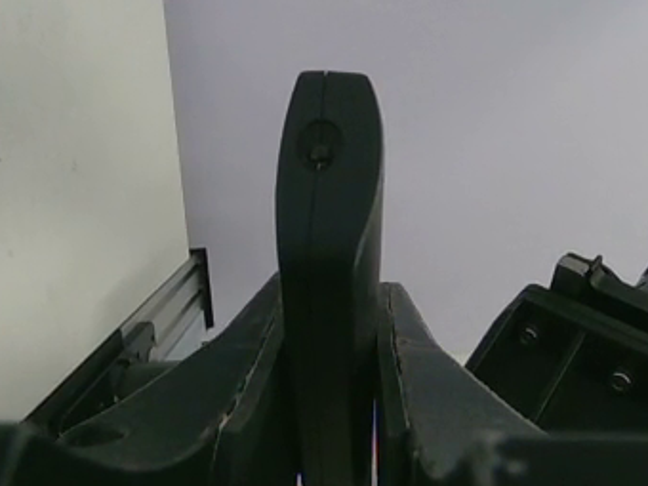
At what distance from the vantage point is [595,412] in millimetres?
215

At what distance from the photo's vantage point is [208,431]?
77 mm

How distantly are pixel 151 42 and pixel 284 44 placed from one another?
0.474 ft

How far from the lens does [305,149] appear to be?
9.3cm

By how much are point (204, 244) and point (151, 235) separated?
0.16m

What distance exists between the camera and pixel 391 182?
821mm

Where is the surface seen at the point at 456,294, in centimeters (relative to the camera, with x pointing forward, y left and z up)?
(85.3, -15.2, -5.8)

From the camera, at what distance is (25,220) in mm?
451

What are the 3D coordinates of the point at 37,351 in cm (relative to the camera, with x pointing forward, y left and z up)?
(46.0, 17.1, -6.5)

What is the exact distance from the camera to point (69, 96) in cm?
52.1

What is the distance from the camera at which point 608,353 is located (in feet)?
0.71

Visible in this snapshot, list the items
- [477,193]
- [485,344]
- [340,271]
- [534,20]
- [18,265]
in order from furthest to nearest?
[477,193], [534,20], [18,265], [485,344], [340,271]

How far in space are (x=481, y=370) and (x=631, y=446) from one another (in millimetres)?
194

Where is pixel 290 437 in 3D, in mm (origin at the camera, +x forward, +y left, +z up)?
(111, 5, -28)

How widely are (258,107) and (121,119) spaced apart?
213mm

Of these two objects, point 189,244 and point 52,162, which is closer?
point 52,162

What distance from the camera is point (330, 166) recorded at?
91 millimetres

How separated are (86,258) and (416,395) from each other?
0.49 metres

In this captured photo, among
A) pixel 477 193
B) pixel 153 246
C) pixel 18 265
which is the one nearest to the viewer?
pixel 18 265

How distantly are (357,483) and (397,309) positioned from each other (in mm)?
29

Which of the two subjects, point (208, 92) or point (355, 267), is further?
point (208, 92)

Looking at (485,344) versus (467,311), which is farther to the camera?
(467,311)

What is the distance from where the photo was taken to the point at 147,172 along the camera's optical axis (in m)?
0.69
